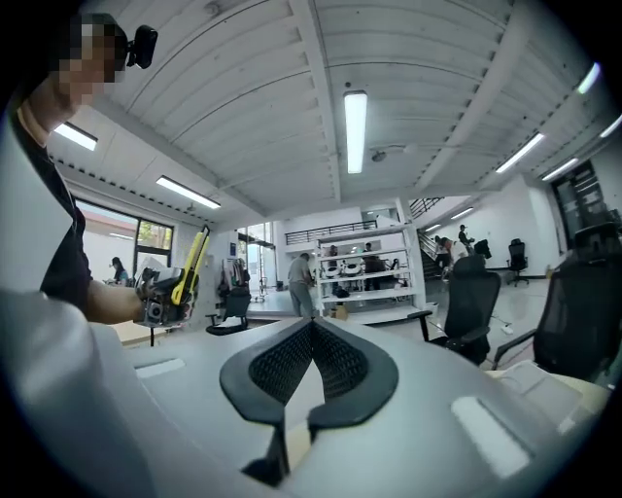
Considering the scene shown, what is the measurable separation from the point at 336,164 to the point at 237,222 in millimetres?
3158

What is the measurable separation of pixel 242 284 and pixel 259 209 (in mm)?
2700

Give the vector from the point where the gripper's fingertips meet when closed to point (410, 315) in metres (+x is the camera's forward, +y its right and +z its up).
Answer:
(0.932, 0.839, -0.558)

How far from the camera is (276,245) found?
5.437 m

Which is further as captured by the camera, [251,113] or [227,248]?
[227,248]

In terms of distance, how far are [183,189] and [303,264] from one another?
2489 millimetres

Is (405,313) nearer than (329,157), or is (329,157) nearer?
(329,157)

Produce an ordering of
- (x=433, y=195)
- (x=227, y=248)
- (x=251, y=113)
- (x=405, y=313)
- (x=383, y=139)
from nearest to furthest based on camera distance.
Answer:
1. (x=251, y=113)
2. (x=383, y=139)
3. (x=405, y=313)
4. (x=433, y=195)
5. (x=227, y=248)

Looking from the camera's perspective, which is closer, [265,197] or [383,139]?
[383,139]

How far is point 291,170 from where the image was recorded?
233.5 cm

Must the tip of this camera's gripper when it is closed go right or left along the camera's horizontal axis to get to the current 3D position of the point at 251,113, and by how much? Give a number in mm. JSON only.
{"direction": "left", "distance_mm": 657}

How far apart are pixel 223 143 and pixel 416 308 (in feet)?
14.256

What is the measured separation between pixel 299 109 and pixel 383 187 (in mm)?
2553

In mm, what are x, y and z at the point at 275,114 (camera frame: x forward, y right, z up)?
(1284, -408, 1427)

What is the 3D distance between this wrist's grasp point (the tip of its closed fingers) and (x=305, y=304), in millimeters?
2944

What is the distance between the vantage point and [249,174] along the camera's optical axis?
7.409ft

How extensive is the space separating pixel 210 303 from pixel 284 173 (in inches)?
142.38

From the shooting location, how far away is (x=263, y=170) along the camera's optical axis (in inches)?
87.93

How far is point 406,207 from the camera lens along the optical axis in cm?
302.5

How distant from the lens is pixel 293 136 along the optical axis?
1643mm

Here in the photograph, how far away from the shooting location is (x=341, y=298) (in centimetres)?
259.1

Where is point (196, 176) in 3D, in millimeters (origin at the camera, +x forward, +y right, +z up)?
(1862, -1842, 1070)

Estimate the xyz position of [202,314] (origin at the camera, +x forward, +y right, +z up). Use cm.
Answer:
(287.6, -266.9, -172.5)

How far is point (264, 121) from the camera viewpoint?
1348 mm

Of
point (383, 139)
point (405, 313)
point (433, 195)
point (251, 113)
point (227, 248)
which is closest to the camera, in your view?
point (251, 113)

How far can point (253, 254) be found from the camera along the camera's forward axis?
194.43 inches

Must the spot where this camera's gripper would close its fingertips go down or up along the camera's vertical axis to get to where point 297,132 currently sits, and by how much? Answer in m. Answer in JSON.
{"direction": "up", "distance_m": 1.450}
